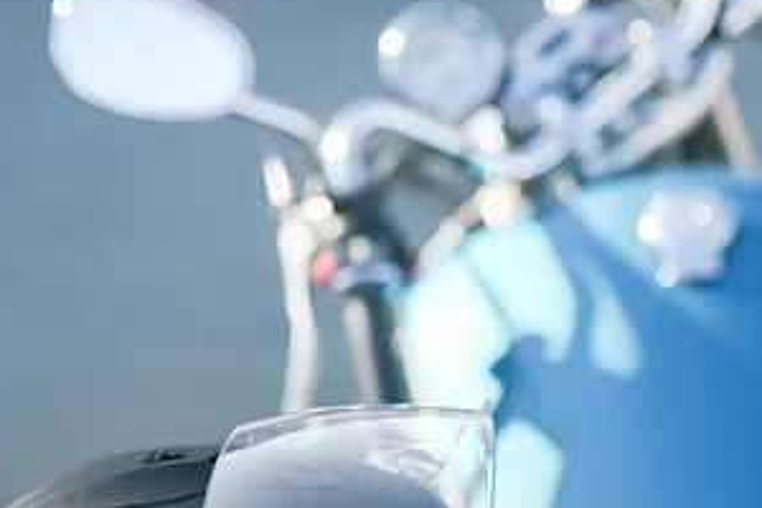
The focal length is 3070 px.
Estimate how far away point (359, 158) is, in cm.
187.7
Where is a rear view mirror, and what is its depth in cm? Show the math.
Location: (148, 52)
Edge pixels: (52, 21), (250, 85)
Apparent size = sqrt((250 - 52)**2 + (85 - 21)**2) = 208 px
Actual size ~ 12.1 cm
Depth = focal length * actual size / apparent size = 3070 * 12.1 / 208 = 178.6 cm
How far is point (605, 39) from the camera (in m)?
1.967
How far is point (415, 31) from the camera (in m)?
1.927
